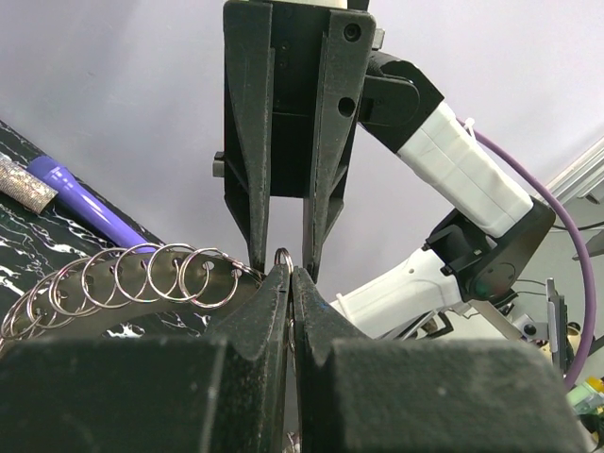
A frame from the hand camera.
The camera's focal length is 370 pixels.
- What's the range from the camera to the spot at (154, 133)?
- 63.4 centimetres
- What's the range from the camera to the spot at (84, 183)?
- 65.4 centimetres
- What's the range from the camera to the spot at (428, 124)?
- 30.4 centimetres
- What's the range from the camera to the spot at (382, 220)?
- 70.4 centimetres
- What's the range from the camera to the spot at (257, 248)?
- 15.4 centimetres
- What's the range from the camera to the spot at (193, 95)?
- 61.1 centimetres
